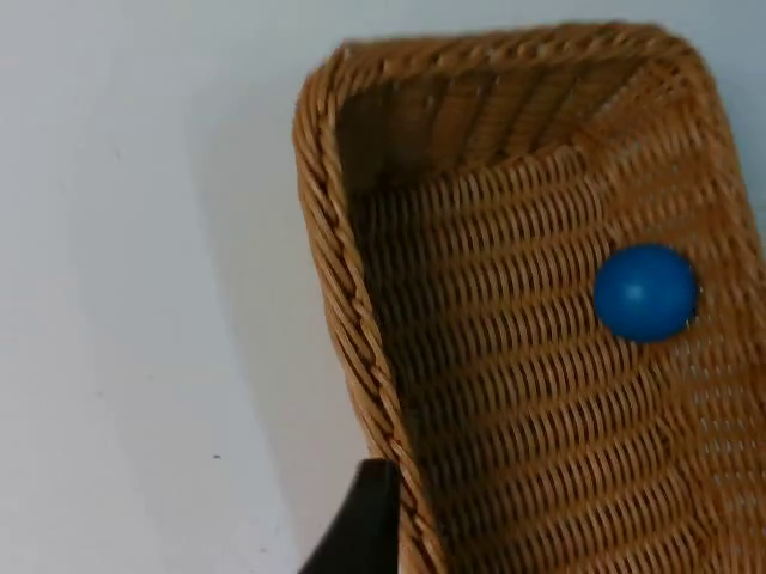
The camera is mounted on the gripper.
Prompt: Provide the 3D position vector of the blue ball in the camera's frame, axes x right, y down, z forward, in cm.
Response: [11.2, -0.4, 32.1]

